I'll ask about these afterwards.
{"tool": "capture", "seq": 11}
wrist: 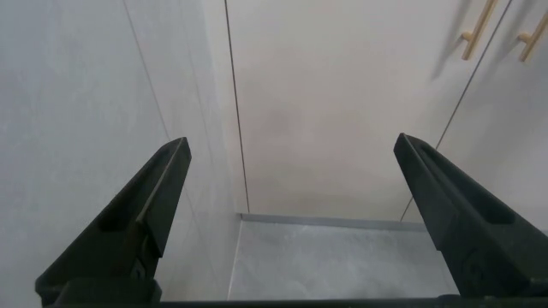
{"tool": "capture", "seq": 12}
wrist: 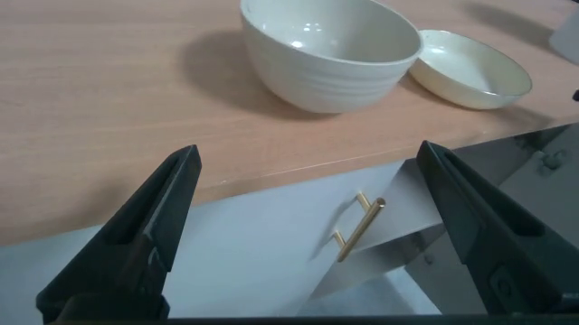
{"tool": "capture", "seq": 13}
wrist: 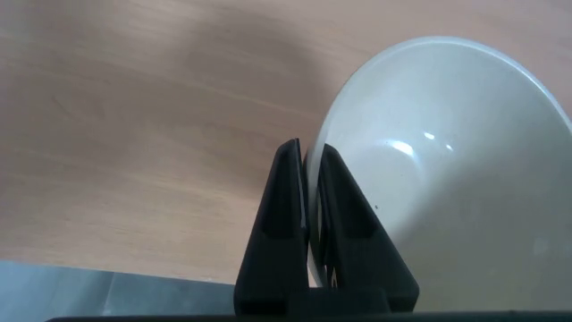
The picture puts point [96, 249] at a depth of 17.8 cm.
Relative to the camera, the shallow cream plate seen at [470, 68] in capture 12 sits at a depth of 37.4 cm.
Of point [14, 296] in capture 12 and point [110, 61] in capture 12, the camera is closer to point [14, 296] in capture 12.
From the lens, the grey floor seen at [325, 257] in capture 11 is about 78.4 cm away.
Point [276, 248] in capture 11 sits 80.4 cm from the camera.
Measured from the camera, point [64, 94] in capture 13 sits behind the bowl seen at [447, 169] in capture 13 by 4.1 cm.
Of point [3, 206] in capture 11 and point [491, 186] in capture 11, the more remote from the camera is point [491, 186] in capture 11.
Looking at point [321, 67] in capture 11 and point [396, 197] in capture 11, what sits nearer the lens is point [321, 67] in capture 11.
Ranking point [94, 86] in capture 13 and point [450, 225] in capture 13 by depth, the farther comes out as point [94, 86] in capture 13.
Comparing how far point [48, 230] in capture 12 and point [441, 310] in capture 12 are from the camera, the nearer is point [48, 230] in capture 12.
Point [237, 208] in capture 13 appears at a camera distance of 21.1 cm.
